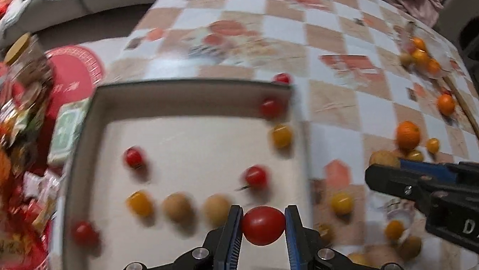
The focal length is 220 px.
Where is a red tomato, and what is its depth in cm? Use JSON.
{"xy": [262, 223], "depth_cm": 10.8}
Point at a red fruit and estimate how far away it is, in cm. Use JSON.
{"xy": [257, 178], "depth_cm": 17.6}
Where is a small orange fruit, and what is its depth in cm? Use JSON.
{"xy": [407, 131], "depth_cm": 22.2}
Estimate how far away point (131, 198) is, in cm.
15.1
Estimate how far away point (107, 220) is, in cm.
15.6
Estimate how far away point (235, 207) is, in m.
0.115
